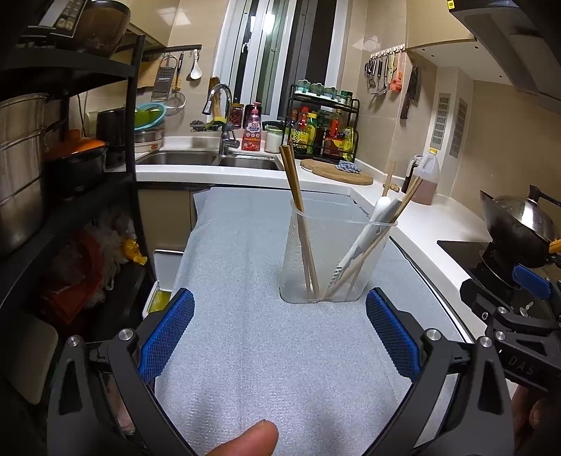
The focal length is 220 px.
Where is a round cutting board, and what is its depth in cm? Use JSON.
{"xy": [320, 168], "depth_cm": 90.6}
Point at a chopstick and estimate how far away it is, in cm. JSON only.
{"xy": [357, 266], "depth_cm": 31.4}
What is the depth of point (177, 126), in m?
1.07
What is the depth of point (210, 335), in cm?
24.8
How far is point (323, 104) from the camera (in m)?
1.05
